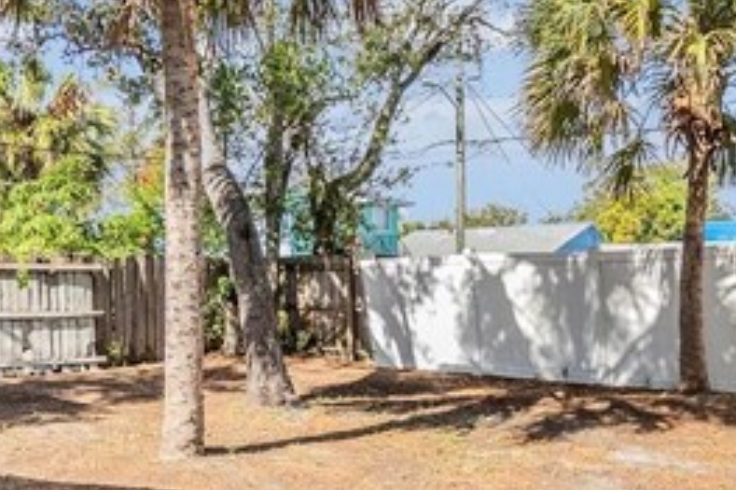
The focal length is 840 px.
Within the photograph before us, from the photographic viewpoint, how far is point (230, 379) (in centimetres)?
1135

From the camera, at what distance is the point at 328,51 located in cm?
1325

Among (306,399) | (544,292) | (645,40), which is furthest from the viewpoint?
(544,292)

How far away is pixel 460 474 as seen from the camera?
20.3 ft

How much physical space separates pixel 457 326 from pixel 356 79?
13.8ft

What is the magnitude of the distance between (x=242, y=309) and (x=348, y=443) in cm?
253

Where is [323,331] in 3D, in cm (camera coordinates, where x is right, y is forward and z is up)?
(-83, 1455, -152)

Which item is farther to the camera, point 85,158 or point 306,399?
point 85,158

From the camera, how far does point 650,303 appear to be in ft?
36.0

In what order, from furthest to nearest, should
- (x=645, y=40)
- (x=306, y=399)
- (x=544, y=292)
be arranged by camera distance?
(x=544, y=292) → (x=306, y=399) → (x=645, y=40)

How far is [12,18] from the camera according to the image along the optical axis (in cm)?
650

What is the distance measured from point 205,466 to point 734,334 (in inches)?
271

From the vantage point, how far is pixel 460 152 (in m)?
16.7

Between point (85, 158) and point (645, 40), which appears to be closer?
point (645, 40)

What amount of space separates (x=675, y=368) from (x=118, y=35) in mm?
8037

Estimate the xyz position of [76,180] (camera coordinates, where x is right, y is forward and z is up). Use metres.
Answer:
(-4.64, 12.96, 1.02)

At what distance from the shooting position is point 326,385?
1123cm

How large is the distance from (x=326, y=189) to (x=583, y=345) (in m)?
5.10

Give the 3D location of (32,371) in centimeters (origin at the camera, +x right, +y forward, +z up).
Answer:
(-488, 1164, -182)

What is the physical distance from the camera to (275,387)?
8.96 metres

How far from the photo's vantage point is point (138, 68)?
41.4 feet

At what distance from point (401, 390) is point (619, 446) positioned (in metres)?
3.89
